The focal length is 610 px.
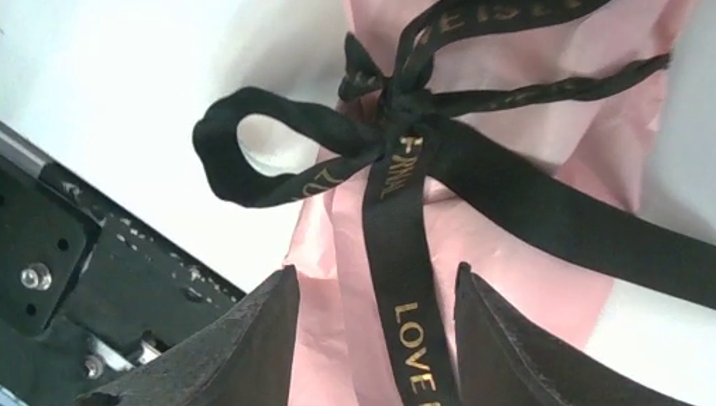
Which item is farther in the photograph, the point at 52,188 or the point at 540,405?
the point at 52,188

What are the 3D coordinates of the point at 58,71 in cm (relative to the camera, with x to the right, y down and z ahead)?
(-14.4, -6.4, 29.8)

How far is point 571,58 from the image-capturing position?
20.4cm

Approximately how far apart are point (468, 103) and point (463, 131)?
1.6cm

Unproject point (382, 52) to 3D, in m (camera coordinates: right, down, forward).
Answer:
(0.008, -0.050, 0.202)

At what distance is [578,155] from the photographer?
0.761 ft

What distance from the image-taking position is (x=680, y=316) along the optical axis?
0.807 feet

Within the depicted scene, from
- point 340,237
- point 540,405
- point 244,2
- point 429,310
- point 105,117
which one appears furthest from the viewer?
point 105,117

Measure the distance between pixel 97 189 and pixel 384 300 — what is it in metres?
0.162

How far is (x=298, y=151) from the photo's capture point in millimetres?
276

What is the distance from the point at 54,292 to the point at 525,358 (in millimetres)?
278

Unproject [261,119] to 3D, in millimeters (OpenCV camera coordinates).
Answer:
(-43, -38, 277)

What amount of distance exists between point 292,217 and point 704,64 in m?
0.183

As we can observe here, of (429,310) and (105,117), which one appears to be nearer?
(429,310)

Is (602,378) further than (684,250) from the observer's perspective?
No

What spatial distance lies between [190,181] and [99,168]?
49mm

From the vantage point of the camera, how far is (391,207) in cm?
22.6

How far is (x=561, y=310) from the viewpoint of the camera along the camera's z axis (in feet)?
0.776

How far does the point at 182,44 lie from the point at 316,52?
64 millimetres

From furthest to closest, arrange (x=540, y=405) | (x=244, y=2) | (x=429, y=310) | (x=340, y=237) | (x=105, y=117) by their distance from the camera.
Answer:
1. (x=105, y=117)
2. (x=244, y=2)
3. (x=340, y=237)
4. (x=429, y=310)
5. (x=540, y=405)

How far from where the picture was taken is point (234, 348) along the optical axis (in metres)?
0.093

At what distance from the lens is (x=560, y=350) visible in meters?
0.093

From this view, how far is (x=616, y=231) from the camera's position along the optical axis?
0.737 feet
